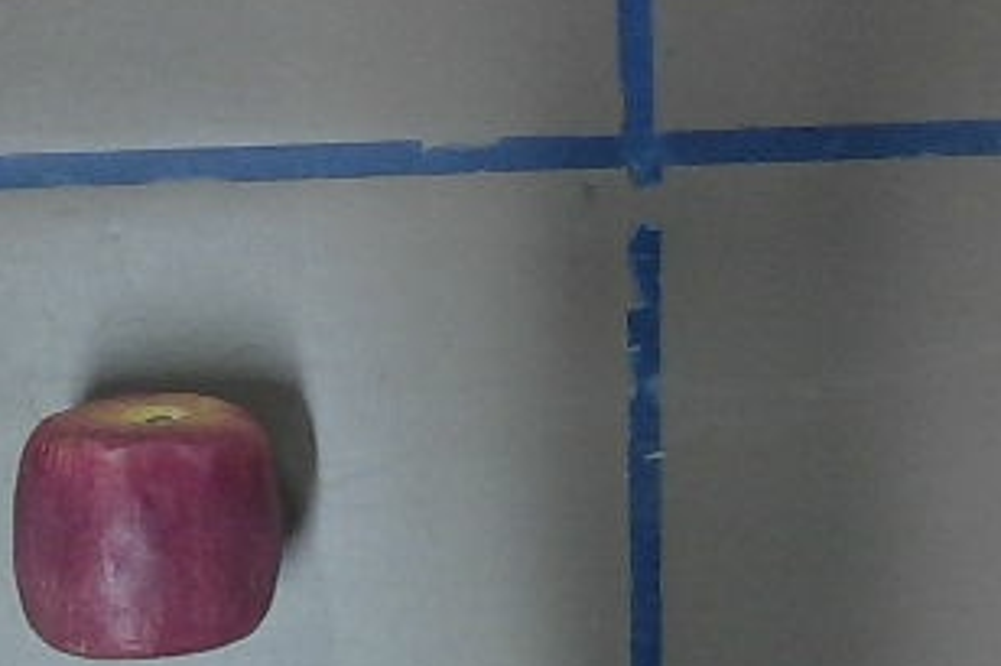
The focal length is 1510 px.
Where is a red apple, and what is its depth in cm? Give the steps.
Pixel: (147, 495)
Opposite edges: (14, 526), (281, 526)
Size in pixels = 281 - 14 = 267 px
True size ≈ 7.2 cm
Distance = focal length * true size / size in pixels = 1510 * 7.2 / 267 = 40.7 cm
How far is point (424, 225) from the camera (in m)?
0.442
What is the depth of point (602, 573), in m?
0.464
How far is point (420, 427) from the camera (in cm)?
45.6
